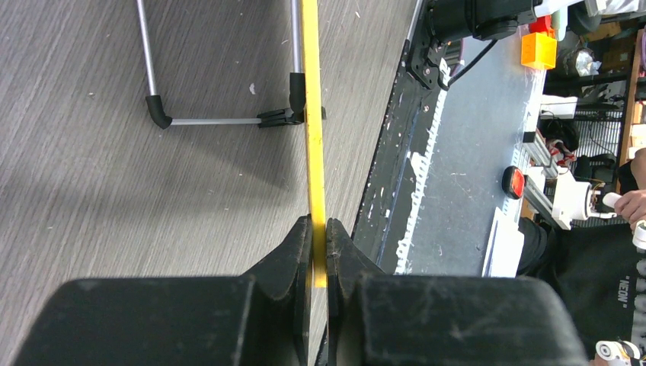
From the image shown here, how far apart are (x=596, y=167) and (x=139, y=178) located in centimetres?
377.4

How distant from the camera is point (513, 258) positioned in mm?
795

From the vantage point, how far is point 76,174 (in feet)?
0.75

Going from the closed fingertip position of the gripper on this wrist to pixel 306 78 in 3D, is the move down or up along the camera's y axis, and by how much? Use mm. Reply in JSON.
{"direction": "up", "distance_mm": 59}

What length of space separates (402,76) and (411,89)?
0.091 ft

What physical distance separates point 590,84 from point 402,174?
3.27m

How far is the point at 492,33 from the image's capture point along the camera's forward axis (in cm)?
42.5

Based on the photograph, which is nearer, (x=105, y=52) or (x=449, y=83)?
(x=105, y=52)

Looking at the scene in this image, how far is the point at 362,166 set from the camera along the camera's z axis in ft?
1.41

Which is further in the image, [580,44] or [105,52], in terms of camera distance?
[580,44]

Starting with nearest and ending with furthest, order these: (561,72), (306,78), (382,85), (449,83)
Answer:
(306,78) < (382,85) < (449,83) < (561,72)

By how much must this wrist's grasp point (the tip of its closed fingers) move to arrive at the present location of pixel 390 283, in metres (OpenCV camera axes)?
(0.009, -0.008, -0.116)

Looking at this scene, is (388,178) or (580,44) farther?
(580,44)

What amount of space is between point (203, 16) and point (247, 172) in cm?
14.1

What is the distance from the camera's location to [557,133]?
3.45m

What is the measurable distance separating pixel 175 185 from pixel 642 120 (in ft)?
10.41

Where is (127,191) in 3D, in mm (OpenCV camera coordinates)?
(-150, 4, 251)

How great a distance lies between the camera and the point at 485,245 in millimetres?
699

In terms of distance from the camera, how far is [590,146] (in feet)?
10.54

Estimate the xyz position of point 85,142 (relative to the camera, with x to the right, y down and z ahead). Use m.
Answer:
(-0.168, -0.030, 0.231)

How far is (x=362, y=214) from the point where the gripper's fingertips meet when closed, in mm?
290

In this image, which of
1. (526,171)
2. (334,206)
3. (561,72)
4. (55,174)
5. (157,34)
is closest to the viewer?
(55,174)

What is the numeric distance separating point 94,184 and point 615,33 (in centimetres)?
406.0

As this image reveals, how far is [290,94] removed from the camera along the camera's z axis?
1.119ft

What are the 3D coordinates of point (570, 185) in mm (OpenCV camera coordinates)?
(718, 1, 942)

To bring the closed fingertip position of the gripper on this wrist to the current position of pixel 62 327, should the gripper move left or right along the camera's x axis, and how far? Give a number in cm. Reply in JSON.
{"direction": "left", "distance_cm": 2.3}

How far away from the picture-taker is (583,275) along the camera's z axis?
947 millimetres
